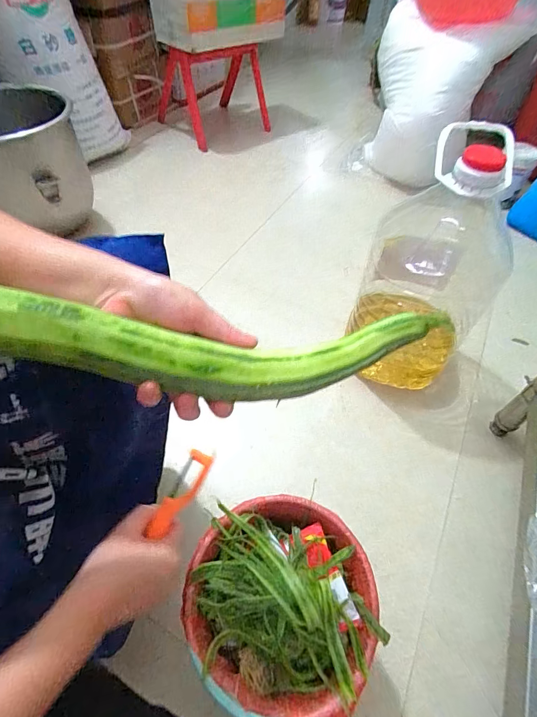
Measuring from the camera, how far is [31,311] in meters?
0.23

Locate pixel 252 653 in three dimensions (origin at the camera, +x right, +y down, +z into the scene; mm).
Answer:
(-19, 353, 435)

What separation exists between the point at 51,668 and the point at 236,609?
0.712ft

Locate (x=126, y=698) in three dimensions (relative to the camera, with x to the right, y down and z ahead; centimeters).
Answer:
(-14.8, 35.2, 37.7)

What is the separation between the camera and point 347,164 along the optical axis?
5.151ft

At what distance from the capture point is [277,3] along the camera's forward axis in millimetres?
1419

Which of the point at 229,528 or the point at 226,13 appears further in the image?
the point at 226,13

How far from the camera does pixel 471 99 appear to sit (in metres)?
1.27

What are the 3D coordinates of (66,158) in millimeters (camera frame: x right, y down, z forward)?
(-612, -606, 1101)

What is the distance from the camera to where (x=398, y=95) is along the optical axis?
1342 mm

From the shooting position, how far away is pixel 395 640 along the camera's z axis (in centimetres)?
60.4

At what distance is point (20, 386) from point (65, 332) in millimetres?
159

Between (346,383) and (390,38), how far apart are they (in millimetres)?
1233

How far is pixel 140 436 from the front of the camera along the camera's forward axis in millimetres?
472

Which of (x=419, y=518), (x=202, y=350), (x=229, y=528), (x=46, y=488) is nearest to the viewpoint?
(x=202, y=350)

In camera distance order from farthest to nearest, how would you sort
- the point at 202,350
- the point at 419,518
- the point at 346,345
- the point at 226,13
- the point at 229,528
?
the point at 226,13, the point at 419,518, the point at 229,528, the point at 346,345, the point at 202,350

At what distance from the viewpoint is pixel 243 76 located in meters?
1.88

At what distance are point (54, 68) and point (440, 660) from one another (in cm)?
197.5

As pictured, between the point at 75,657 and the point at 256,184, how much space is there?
1.48 metres

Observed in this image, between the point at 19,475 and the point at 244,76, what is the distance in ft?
7.21

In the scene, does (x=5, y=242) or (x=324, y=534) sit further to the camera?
(x=324, y=534)

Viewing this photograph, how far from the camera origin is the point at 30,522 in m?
0.40
